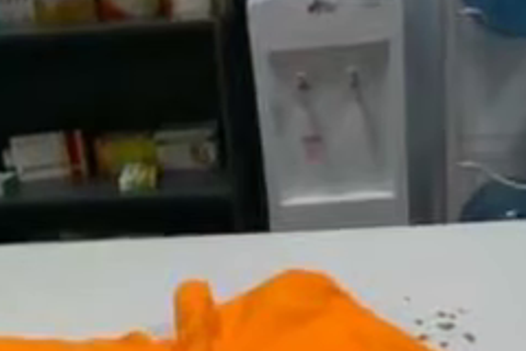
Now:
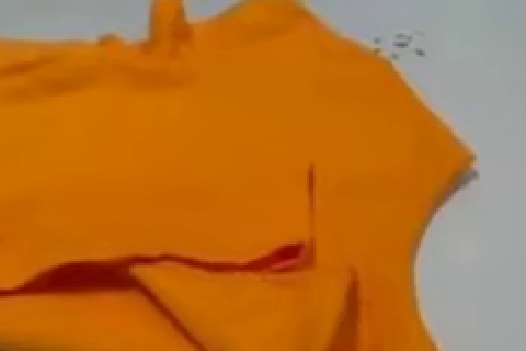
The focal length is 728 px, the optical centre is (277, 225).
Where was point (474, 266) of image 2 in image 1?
out of view
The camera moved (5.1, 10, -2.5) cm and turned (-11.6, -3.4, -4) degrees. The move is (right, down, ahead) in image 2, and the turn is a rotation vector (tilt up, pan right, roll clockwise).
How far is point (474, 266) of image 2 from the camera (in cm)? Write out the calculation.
Match in image 1: out of view, so can't triangulate
Depth by eye ≈ 30.5 cm
